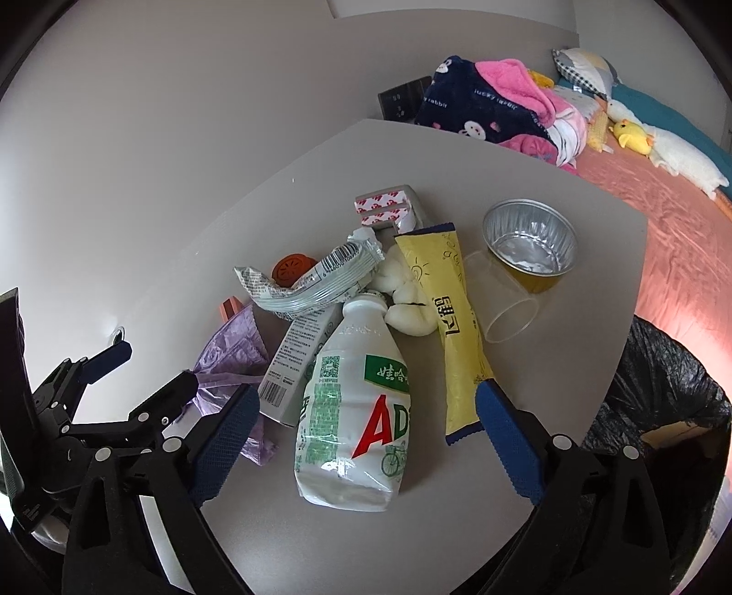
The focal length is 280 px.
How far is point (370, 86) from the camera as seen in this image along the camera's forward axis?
40.9 centimetres

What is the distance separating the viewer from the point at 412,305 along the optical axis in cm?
19.4

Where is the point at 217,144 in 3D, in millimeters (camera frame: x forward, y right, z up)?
(307, -213, 232)

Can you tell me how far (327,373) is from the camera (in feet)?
0.521

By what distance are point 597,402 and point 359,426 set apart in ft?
0.538

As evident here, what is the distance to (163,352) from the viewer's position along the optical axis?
10.19 inches

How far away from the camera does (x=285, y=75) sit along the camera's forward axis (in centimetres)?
30.2

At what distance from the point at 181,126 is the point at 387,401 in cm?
40.4

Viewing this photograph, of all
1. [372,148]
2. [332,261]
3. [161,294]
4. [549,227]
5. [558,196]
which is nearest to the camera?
[332,261]

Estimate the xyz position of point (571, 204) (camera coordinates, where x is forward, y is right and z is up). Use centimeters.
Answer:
(22.8, 22.0, 11.2)

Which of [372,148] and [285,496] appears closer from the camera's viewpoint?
[285,496]

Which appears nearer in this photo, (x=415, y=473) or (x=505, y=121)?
(x=415, y=473)

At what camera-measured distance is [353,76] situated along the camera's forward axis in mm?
373

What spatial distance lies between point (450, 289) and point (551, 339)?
90 mm

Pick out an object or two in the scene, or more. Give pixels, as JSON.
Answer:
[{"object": "tipped clear cup", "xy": [503, 302]}]

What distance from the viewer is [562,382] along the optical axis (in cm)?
15.4

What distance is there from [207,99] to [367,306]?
0.359 meters

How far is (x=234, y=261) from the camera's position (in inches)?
11.95
